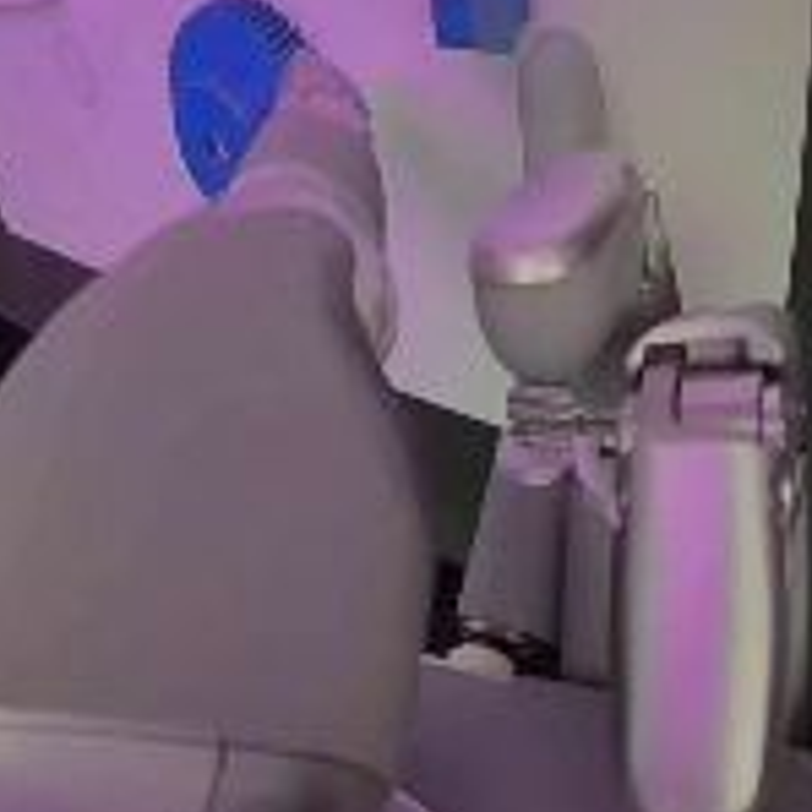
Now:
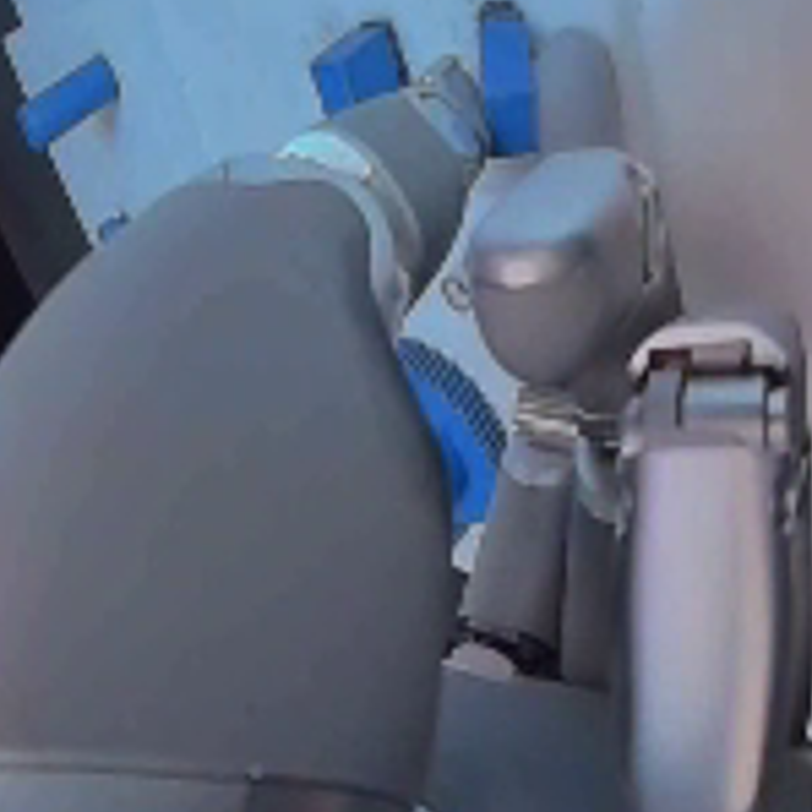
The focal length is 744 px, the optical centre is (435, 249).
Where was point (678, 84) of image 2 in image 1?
out of view
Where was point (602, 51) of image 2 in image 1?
out of view
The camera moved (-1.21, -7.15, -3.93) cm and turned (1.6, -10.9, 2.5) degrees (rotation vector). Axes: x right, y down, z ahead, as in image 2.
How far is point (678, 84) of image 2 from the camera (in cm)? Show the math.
Match in image 1: out of view, so can't triangulate
Depth by eye ≈ 13.7 cm
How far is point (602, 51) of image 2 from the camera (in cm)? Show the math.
Match in image 1: out of view, so can't triangulate
Depth by eye ≈ 13.6 cm
